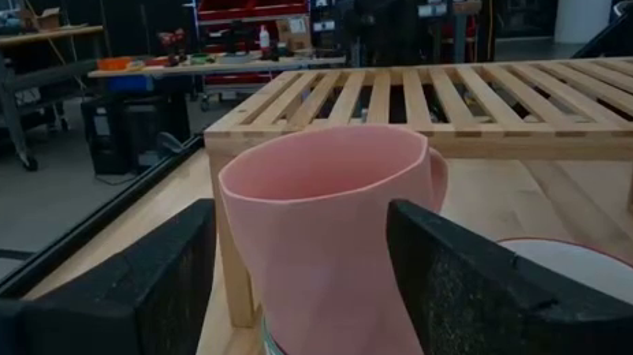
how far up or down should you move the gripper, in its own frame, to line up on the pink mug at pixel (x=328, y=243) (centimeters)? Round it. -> 3 down
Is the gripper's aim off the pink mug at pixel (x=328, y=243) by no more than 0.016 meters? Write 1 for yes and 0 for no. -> 0
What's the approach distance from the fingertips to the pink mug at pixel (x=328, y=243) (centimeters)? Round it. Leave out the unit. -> 4
